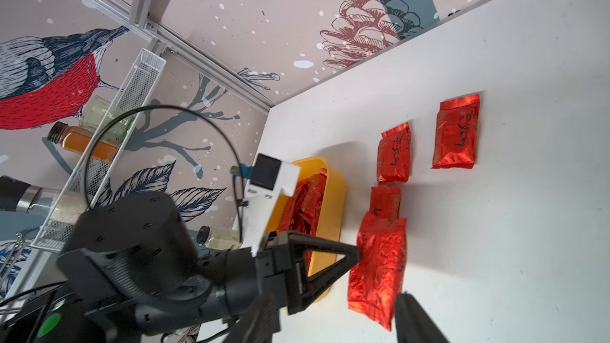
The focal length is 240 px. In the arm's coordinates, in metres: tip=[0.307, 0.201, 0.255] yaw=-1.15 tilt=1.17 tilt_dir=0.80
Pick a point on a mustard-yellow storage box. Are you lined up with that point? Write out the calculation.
Mustard-yellow storage box: at (337, 194)
Going straight down, the gripper lands at: (488, 323)
Error right in the image ≈ -0.175 m
Error up in the image ≈ 0.185 m
Image right, in the arm's axes = (cos(yaw), sin(yaw)) = (cos(-1.15), sin(-1.15)) = (0.408, -0.913)
Image up, in the arm's axes = (-sin(yaw), cos(yaw)) = (0.913, 0.408)
Move = error right × image right + error up × image up = -0.175 × (0.408, -0.913) + 0.185 × (0.913, 0.408) = (0.098, 0.235) m
Goal = tip + move = (0.307, 0.201) + (0.098, 0.235) = (0.405, 0.436) m
Length of the move = √(0.098² + 0.235²) = 0.255 m
Lined up (within 0.02 m)? 0.255 ≥ 0.02, so no
